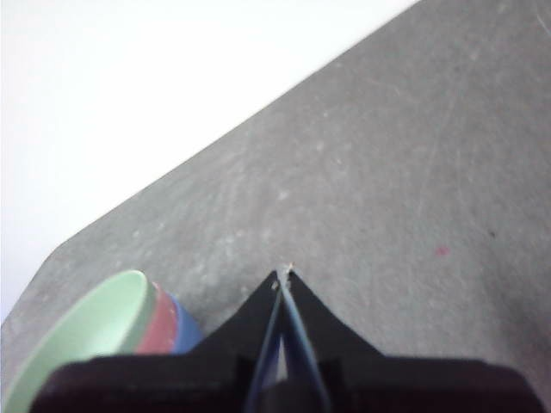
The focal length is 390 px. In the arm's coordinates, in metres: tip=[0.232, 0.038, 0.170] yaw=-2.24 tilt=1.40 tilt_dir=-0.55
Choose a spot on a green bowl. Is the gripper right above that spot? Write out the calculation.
Green bowl: at (87, 330)
Where the gripper would land: below the image
Error right in the image ~ -0.279 m
Error up in the image ~ 0.166 m
Image right, in the arm's axes = (cos(yaw), sin(yaw)) = (cos(-2.24), sin(-2.24)) = (-0.620, -0.784)
Image up, in the arm's axes = (-sin(yaw), cos(yaw)) = (0.784, -0.620)
Move = error right * image right + error up * image up = -0.279 * (-0.620, -0.784) + 0.166 * (0.784, -0.620) = (0.303, 0.116) m
Target = tip + move = (0.232, 0.038) + (0.303, 0.116) = (0.535, 0.154) m
Distance to move = sqrt(0.303**2 + 0.116**2) = 0.324 m
Lined up (within 0.02 m)? 0.324 >= 0.02, so no
